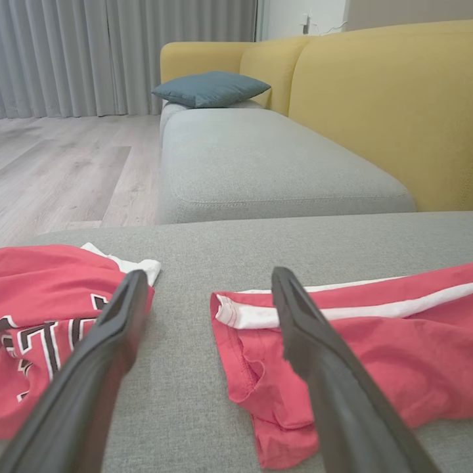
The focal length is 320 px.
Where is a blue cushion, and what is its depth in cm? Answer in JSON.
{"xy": [215, 89], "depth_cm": 159.2}
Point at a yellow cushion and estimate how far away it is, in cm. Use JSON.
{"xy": [472, 102], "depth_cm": 59.4}
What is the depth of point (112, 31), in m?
3.125
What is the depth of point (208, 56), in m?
2.562
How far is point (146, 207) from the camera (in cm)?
142.1
